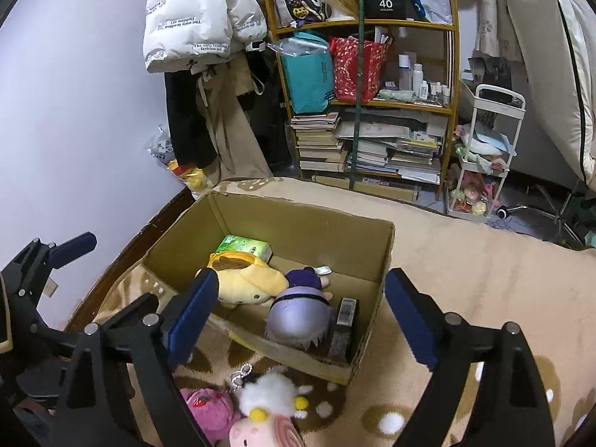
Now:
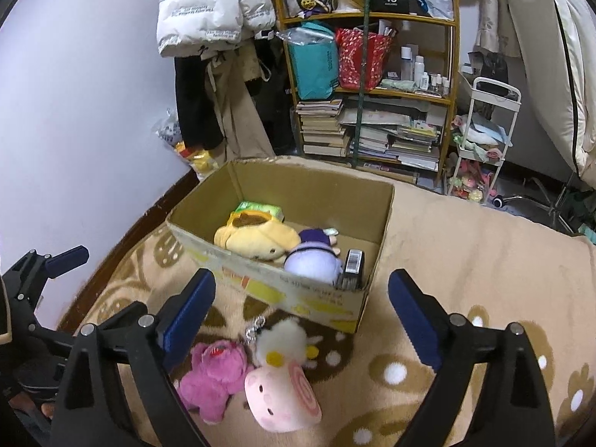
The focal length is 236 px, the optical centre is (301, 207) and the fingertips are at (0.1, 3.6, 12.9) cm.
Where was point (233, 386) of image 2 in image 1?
[219, 433]
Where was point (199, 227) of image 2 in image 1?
[179, 267]
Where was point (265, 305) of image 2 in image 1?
[251, 351]
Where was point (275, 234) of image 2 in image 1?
[258, 279]
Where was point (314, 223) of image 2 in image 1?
[306, 260]
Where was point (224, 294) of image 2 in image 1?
[209, 337]
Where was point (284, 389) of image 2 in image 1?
[269, 444]
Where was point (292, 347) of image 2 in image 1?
[279, 401]
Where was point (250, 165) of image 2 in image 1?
[232, 198]
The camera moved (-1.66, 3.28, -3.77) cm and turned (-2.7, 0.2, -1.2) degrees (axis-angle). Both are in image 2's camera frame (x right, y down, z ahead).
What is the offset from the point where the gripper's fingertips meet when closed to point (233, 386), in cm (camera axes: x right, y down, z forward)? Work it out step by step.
In image 1: (219, 433)
Lens distortion: too large to triangulate
Estimated depth ≈ 19.7 cm
Right of the camera ≈ -7.6 cm
Down from the camera ≈ 19.9 cm
Offset = (right, down, depth) - fingertips = (-7.6, 19.9, 19.7) - (0.1, 3.6, 12.9) = (-7.7, 16.3, 6.8) cm
Between the fingers? no
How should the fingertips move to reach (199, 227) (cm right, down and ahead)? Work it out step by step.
In image 1: (179, 267)
Lens distortion: too large to triangulate
Estimated depth ≈ 31.6 cm
Right of the camera ≈ -14.7 cm
Down from the camera ≈ 3.0 cm
Offset = (right, down, depth) - fingertips = (-14.7, 3.0, 31.6) - (0.1, 3.6, 12.9) = (-14.8, -0.6, 18.7) cm
Between the fingers? no
